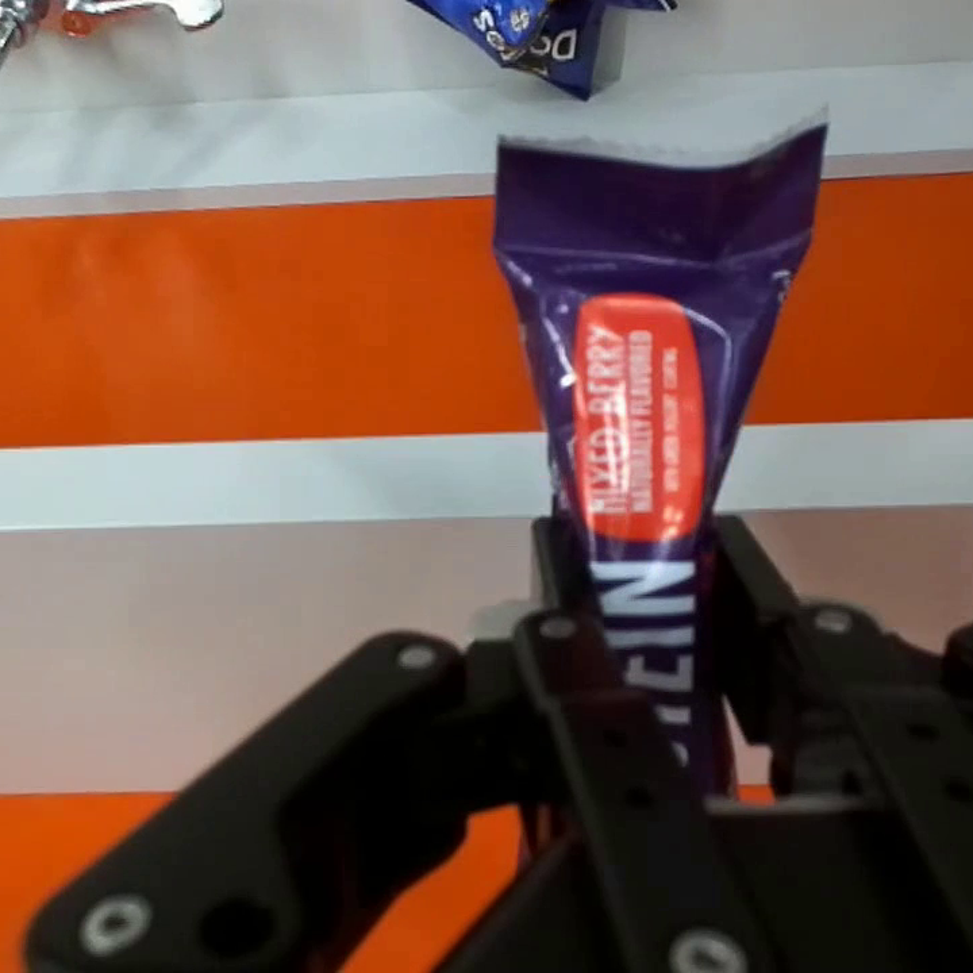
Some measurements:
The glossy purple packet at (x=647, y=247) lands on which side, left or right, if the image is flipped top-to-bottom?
Right
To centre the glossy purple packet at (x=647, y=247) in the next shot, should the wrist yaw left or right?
Right
